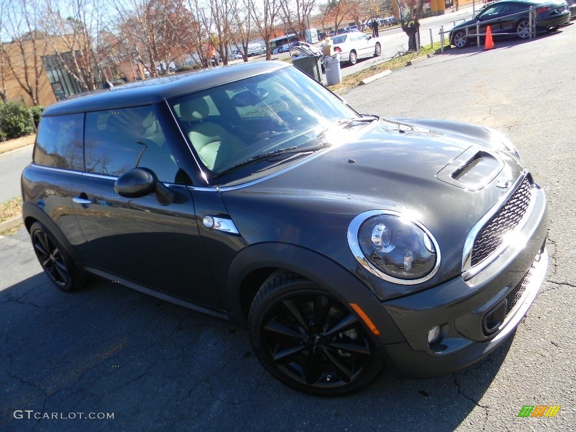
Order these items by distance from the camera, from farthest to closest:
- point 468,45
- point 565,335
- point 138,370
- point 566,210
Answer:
point 468,45 > point 566,210 > point 138,370 > point 565,335

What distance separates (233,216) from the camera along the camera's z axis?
2432mm

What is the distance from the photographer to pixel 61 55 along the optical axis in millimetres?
24531

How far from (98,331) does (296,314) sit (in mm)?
2049

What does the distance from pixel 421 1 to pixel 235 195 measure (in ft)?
58.0

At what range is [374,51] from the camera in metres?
23.4

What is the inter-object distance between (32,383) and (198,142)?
203 cm

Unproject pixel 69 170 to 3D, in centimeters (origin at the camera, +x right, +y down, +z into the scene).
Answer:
(-173, -36, 364)

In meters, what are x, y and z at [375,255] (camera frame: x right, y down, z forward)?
(0.38, 0.17, 2.01)

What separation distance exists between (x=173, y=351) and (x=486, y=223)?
7.14 feet

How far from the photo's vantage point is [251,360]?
9.46 feet

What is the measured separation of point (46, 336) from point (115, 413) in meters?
1.38

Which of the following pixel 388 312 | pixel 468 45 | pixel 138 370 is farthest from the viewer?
pixel 468 45

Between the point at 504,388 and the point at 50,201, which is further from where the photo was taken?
the point at 50,201

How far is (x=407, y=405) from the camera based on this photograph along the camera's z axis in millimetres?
2295

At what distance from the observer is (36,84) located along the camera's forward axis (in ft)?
90.6

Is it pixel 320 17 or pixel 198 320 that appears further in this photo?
pixel 320 17

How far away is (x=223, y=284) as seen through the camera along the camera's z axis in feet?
8.71

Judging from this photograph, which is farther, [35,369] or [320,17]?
[320,17]

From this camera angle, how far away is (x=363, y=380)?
230 centimetres

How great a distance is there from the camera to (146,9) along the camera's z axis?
64.1 feet

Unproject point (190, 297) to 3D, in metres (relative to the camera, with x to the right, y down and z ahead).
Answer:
(-0.62, 0.52, 2.96)

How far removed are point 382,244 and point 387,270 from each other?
115mm
